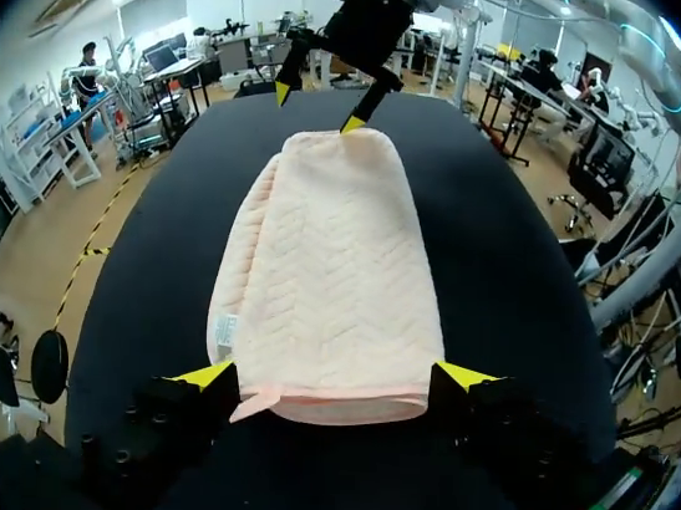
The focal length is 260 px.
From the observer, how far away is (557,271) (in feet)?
0.906

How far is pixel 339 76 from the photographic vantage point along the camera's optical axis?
200.1 centimetres

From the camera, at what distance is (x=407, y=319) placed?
0.195 meters

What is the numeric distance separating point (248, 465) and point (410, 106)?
70.3 cm

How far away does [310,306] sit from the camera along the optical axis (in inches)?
7.90

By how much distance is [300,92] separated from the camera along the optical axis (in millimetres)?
584

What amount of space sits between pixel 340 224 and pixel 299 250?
0.160 ft

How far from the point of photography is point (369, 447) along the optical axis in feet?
0.545

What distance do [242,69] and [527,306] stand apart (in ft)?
11.630

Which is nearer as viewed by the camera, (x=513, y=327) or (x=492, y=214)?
(x=513, y=327)

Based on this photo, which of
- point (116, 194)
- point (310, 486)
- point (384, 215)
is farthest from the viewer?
point (116, 194)

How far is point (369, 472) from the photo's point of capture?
15.3 centimetres

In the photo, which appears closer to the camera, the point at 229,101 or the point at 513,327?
the point at 513,327

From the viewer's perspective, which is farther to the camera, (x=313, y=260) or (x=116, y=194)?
(x=116, y=194)

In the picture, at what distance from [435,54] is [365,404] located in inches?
139.72

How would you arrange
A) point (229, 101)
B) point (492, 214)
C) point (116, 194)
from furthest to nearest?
1. point (116, 194)
2. point (229, 101)
3. point (492, 214)

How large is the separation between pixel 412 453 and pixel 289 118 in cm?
56.2

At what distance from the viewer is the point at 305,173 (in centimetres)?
29.7

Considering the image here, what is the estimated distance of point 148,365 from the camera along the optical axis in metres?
0.189

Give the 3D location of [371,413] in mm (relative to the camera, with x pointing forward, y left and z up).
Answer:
(167, -24, -115)

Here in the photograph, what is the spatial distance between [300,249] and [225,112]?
1.650 feet

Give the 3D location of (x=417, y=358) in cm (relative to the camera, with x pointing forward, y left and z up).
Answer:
(17.2, -5.5, -7.3)

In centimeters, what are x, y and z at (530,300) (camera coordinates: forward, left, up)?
(24.9, -22.5, -5.1)
